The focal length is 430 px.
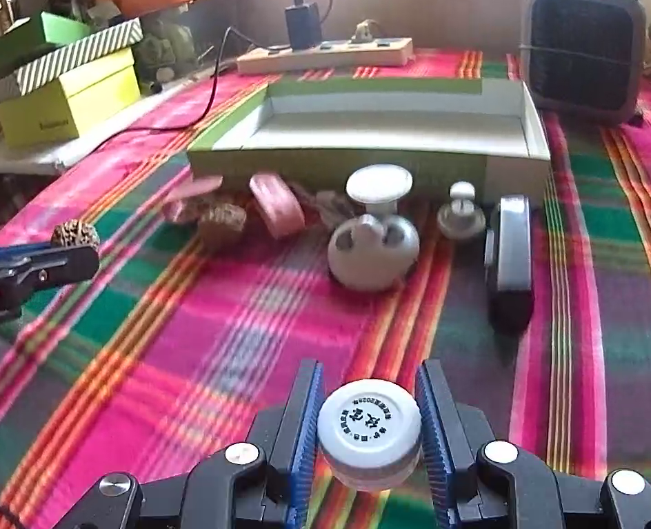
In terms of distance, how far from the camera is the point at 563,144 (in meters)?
0.290

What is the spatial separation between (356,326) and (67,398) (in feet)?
0.486

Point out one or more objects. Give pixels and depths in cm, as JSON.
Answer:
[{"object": "small white round jar", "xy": [369, 444], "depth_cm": 9.9}, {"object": "white earbud case", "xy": [371, 251], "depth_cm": 19.7}, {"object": "black heater", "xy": [582, 55], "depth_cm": 28.3}]

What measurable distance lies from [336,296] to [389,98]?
0.228 meters

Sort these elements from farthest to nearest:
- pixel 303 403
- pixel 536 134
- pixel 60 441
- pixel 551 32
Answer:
pixel 551 32
pixel 536 134
pixel 60 441
pixel 303 403

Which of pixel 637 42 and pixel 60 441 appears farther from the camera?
pixel 637 42

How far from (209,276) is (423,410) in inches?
6.22

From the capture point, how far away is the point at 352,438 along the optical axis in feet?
0.330

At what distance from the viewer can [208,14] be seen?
65.9 centimetres

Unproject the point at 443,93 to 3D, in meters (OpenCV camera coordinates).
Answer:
(0.099, -0.148, 0.335)

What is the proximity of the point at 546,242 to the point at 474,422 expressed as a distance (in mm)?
154

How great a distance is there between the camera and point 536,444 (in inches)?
5.03

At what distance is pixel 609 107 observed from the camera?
29.4 cm

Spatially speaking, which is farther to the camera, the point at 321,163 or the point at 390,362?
the point at 321,163

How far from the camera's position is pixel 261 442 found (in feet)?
0.279

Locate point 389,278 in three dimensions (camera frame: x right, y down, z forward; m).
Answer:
(0.030, 0.007, 0.195)

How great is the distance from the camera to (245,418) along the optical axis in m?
0.157

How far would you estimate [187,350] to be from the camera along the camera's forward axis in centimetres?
18.9
